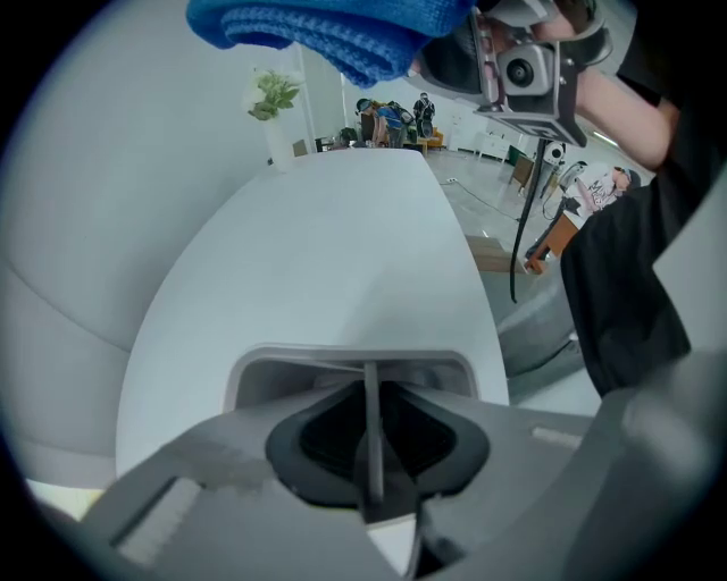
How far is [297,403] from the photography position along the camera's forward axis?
7.0 centimetres

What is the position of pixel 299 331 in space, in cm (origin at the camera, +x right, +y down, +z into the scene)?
(-6.8, 3.5, 15.8)

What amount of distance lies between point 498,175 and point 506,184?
1.624 ft

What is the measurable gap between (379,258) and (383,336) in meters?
0.099

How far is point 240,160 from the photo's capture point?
0.535 meters

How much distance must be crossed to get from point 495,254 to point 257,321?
1.446 metres

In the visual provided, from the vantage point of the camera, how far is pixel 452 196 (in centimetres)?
219.1

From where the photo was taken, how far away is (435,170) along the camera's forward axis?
273.9 centimetres

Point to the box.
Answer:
(340,361)

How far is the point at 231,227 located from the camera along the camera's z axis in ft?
0.976

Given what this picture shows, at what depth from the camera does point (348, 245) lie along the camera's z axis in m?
0.222

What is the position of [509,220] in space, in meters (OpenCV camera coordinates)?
(1.946, -1.047, 1.880)

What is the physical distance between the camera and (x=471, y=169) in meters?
2.902

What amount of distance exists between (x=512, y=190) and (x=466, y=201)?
161.0 centimetres

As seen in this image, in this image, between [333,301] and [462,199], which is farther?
[462,199]

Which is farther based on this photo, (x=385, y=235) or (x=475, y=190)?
(x=475, y=190)

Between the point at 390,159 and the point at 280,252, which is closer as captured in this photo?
the point at 280,252

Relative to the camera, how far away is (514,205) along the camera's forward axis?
2123 mm
